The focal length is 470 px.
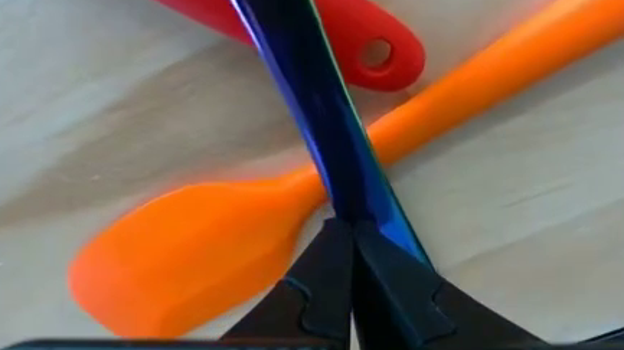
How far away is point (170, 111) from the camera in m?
0.086

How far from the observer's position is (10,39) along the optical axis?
79mm

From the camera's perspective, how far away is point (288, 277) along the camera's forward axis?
0.074 meters

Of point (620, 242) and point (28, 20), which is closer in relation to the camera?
point (28, 20)

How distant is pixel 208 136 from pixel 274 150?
0.043 ft

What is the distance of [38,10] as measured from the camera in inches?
3.01

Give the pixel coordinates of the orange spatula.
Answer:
(198,258)

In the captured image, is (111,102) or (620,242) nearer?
(111,102)

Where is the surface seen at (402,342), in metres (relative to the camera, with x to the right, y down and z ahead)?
(0.012, 0.022, 0.063)

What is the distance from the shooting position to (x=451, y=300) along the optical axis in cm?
6.7

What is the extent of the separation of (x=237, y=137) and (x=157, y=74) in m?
0.019

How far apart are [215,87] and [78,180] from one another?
0.037 meters

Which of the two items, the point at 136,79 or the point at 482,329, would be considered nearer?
the point at 482,329

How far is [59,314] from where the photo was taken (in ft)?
0.379

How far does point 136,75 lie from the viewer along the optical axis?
0.082 m

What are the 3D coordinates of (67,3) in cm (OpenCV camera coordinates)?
(-4.1, -2.9, 7.6)

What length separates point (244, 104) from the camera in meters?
0.087
